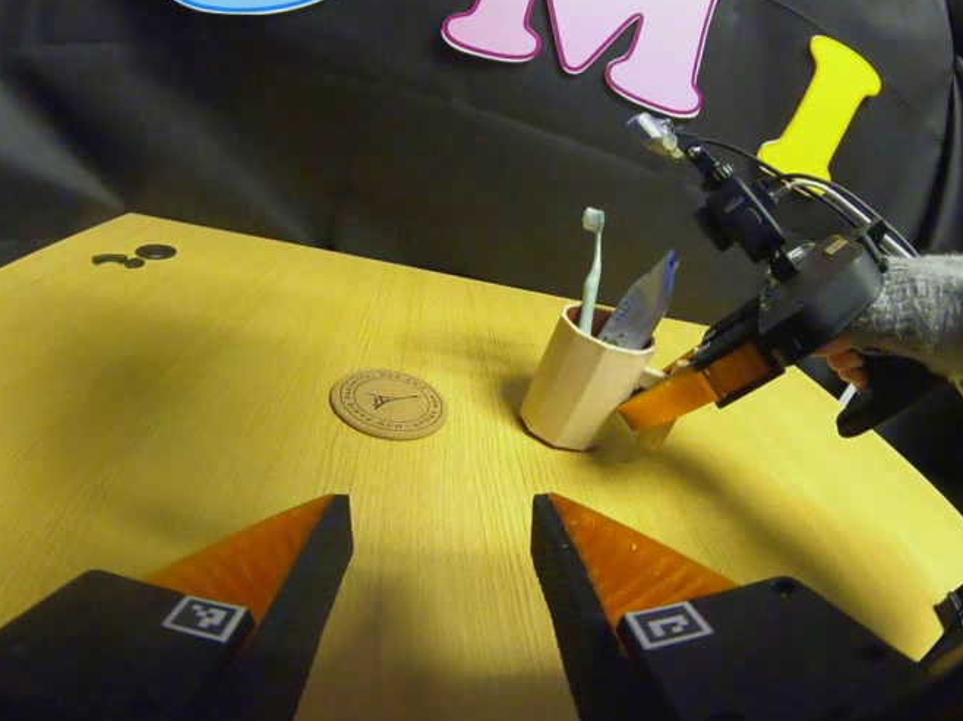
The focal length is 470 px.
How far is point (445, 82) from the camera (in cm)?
50.9
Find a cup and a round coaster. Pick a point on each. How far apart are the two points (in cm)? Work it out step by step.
Cup: at (591, 370), depth: about 31.6 cm
Round coaster: at (384, 399), depth: about 35.7 cm
Difference across the image: about 15.6 cm
Depth difference = 35.7 - 31.6 = 4.1 cm
Total distance = sqrt(difference across the image^2 + depth difference^2) = sqrt(15.6^2 + 4.1^2) = 16.1 cm
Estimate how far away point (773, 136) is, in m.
0.543
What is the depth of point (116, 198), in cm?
56.8
